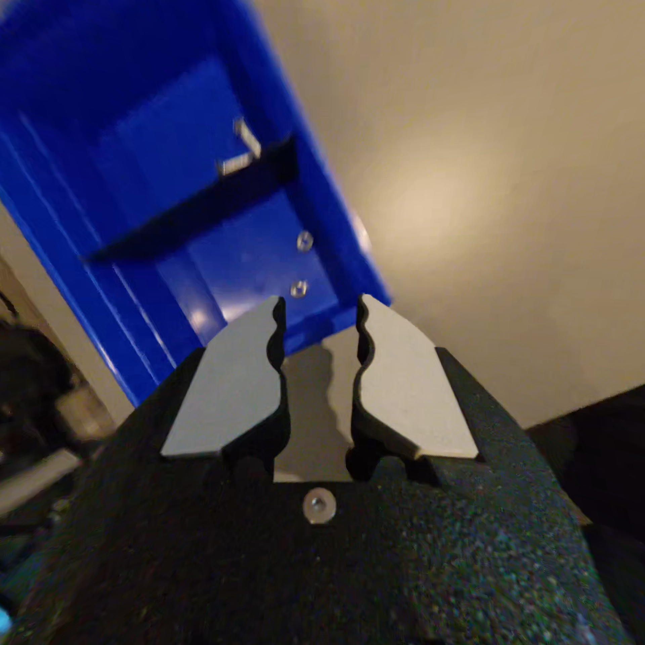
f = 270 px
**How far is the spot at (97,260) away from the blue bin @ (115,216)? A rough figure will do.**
~72 mm

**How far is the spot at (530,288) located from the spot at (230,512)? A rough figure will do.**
Roughly 325 mm in a straight line.

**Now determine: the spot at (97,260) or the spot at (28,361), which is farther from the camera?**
The spot at (28,361) is further.

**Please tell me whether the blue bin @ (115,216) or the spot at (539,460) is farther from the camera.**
The blue bin @ (115,216) sits farther back.

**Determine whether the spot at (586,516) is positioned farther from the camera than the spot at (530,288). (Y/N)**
Y

